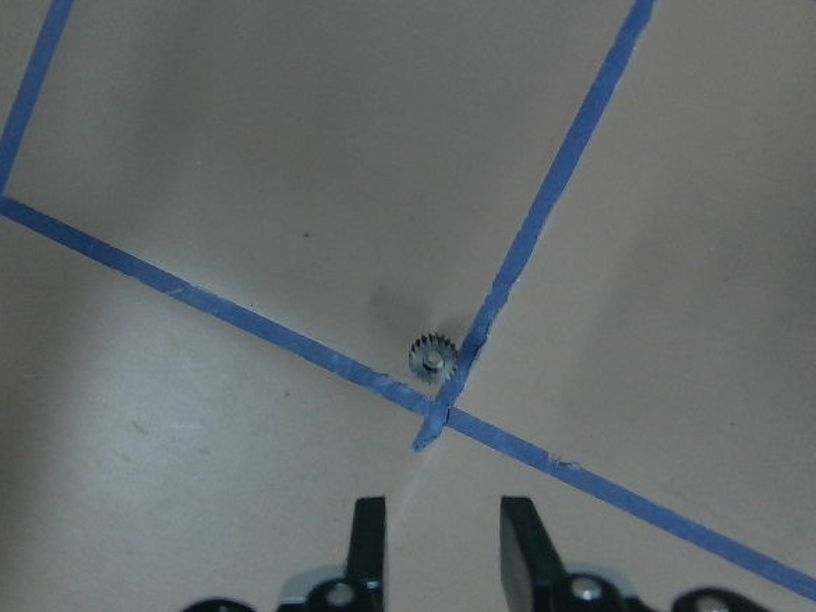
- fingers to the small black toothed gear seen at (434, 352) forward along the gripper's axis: 15 centimetres
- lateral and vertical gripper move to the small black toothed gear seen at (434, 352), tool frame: right by 1 centimetre and up by 2 centimetres
